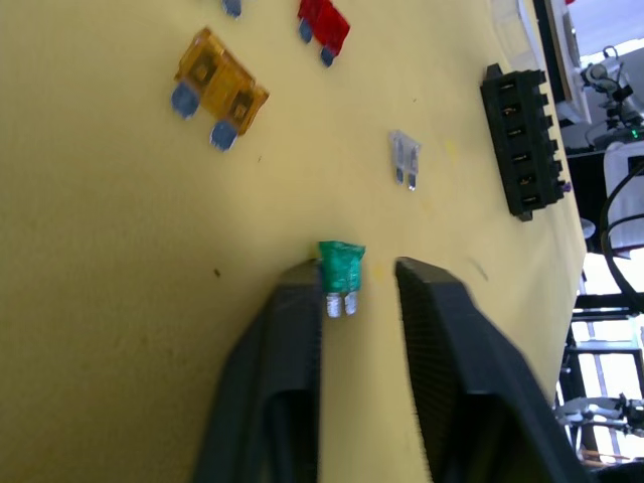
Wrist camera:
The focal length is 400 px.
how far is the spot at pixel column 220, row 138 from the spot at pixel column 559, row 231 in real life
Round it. 18 inches
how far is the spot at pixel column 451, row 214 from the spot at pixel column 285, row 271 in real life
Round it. 4 inches
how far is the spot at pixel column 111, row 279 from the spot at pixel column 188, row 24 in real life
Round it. 2 inches
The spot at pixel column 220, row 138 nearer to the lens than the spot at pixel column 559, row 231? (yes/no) Yes
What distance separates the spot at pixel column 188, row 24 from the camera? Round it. 3 inches
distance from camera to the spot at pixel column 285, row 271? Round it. 4 inches
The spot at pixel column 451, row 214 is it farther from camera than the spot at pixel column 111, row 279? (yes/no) Yes
